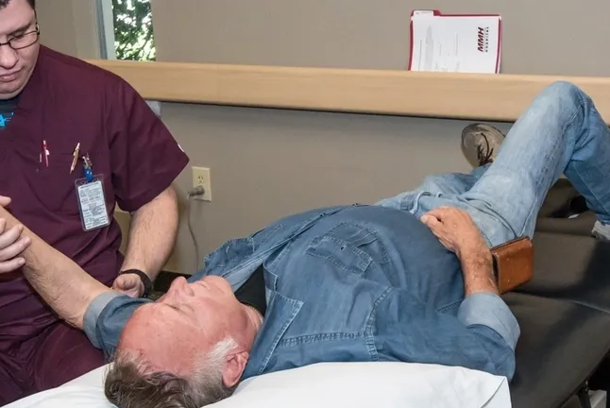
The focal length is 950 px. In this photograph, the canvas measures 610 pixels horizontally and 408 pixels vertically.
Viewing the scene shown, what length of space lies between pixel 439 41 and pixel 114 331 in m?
1.40

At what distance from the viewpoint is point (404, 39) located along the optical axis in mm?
2724

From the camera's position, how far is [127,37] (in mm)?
3445

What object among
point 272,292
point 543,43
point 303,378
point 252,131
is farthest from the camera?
point 252,131

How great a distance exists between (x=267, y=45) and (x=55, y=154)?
1.23m

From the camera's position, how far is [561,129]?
2075 millimetres

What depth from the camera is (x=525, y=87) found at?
2509 mm

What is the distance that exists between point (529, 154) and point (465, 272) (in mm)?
461

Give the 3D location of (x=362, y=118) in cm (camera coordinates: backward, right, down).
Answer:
(-286, 17, -26)

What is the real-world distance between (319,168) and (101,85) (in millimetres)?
1132

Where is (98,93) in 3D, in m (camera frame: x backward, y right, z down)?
(-1.96, -0.43, -0.23)

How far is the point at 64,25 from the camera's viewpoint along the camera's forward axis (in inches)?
135

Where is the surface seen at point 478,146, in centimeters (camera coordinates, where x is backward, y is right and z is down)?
(-242, 44, -14)

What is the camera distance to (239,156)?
10.3ft

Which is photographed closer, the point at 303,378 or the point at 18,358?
the point at 303,378

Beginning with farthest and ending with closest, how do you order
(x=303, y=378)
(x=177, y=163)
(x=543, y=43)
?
(x=543, y=43), (x=177, y=163), (x=303, y=378)

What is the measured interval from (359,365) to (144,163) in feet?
2.76

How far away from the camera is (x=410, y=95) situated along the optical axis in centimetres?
268

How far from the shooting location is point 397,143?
2810 millimetres

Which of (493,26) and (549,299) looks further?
(493,26)

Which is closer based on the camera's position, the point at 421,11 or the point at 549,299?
the point at 549,299

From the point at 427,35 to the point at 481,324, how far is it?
1.32m

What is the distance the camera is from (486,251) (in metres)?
1.72
